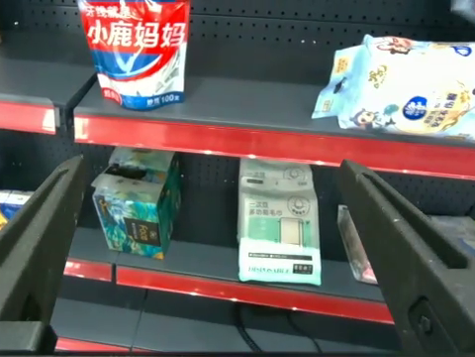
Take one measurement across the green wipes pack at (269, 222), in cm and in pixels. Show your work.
Physical span ≈ 16.9 cm
Edges: (238, 222), (318, 222)
Apparent span = 318 - 238 = 80 px
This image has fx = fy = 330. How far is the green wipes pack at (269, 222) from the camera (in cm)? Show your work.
Distance = focal length * physical span / apparent span = 330 * 16.9 / 80 = 69.7 cm
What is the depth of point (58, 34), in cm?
65.4
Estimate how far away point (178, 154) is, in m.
0.749
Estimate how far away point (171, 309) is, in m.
0.963
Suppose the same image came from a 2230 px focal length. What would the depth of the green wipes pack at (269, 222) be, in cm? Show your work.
Distance = focal length * physical span / apparent span = 2230 * 16.9 / 80 = 471.1 cm
